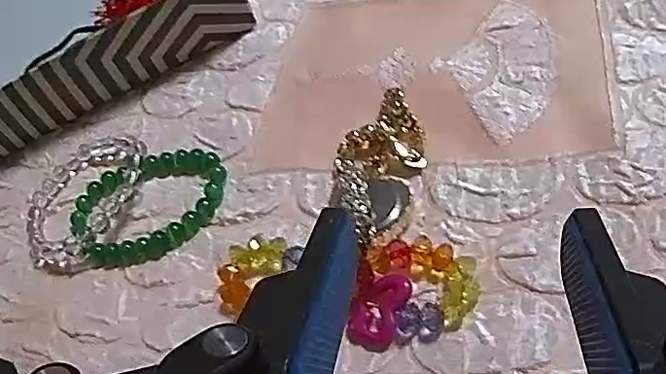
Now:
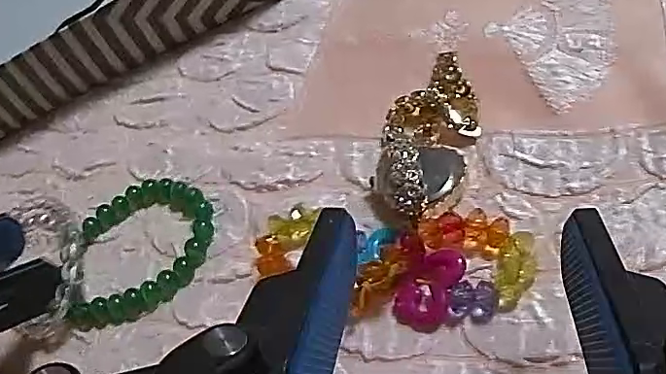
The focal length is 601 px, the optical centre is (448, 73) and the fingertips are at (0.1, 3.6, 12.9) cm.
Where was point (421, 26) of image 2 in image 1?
[370, 63]
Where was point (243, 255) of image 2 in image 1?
[206, 283]
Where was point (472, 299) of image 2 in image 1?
[418, 320]
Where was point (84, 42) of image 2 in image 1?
[52, 81]
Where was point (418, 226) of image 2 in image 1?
[367, 253]
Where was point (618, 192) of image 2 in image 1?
[556, 217]
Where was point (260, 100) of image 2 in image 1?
[220, 137]
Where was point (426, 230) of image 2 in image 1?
[374, 257]
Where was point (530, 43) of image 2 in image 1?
[473, 76]
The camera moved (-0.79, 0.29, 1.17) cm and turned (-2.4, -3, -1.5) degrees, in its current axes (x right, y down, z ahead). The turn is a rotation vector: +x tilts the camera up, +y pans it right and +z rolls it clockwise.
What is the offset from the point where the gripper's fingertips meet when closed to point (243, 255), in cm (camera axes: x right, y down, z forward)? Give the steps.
Same point in image 1: (206, 283)
Lens distortion: too large to triangulate
Depth ≈ 17.6 cm
Right of the camera ≈ -6.5 cm
Down from the camera ≈ 5.8 cm
From the fingertips = (right, down, depth) - fingertips = (-6.5, 5.8, 17.6) - (0.1, 3.6, 12.9) = (-6.6, 2.2, 4.7) cm
Between the fingers? no
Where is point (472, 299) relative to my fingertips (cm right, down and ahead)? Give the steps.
Same point in image 1: (418, 320)
Lens distortion: too large to triangulate
Depth ≈ 15.3 cm
Right of the camera ≈ 0.6 cm
Down from the camera ≈ 6.0 cm
From the fingertips = (right, down, depth) - fingertips = (0.6, 6.0, 15.3) - (0.1, 3.6, 12.9) = (0.5, 2.4, 2.4) cm
Between the fingers? no
